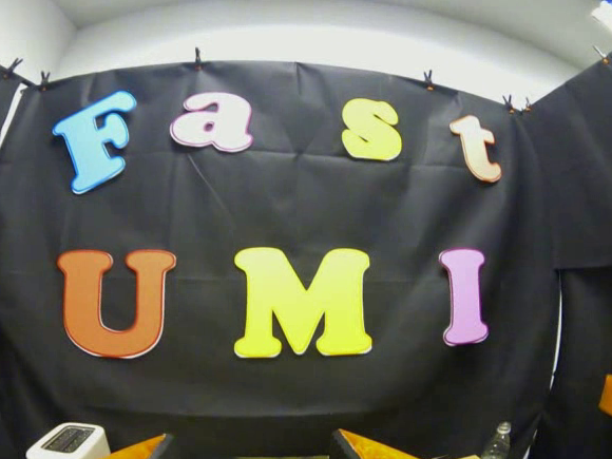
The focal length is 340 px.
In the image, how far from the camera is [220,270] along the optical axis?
72.6 centimetres

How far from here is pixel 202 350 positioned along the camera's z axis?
65.6 centimetres

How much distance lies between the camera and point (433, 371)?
0.728 meters

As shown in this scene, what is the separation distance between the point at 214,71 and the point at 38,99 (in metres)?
0.566

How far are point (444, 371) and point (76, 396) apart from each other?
3.012 ft

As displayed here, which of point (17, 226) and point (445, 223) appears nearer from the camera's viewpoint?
point (17, 226)

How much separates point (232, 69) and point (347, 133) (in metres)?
0.401

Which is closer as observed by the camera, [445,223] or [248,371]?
[248,371]

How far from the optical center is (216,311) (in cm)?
69.3

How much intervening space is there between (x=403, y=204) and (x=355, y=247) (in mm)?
194

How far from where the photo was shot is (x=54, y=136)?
0.737 meters

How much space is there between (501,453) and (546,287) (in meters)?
0.577

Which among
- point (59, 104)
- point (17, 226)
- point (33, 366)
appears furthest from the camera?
point (59, 104)

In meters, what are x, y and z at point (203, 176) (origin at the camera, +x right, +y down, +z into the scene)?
(-0.241, -0.151, 0.778)

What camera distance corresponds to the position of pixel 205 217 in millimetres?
754

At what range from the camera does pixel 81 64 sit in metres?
0.847

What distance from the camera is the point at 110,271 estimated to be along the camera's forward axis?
674 millimetres

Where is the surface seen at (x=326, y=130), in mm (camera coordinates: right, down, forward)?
(61, -306, 877)

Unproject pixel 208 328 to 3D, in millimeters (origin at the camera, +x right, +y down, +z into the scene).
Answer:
(-211, 241, 677)

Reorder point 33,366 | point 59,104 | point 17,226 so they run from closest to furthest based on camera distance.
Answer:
1. point 33,366
2. point 17,226
3. point 59,104

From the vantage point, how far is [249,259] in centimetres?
74.4

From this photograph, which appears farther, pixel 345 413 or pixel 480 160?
pixel 480 160

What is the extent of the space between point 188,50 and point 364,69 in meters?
0.563
